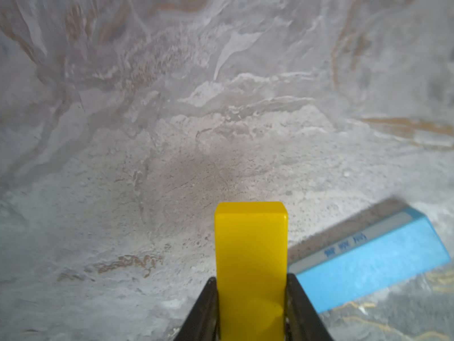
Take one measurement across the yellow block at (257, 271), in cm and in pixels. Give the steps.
Real size ≈ 2.8 cm
Edge pixels: (217, 271), (286, 271)
Size in pixels = 286 − 217 = 69 px
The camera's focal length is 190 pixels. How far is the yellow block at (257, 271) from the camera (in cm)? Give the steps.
Depth = focal length × real size ÷ size in pixels = 190 × 2.8 ÷ 69 = 7.7 cm
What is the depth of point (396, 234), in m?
0.10
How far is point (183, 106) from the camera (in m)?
0.13
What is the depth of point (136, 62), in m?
0.13
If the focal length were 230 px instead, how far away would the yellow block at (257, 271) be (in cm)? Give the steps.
Depth = focal length × real size ÷ size in pixels = 230 × 2.8 ÷ 69 = 9.3 cm
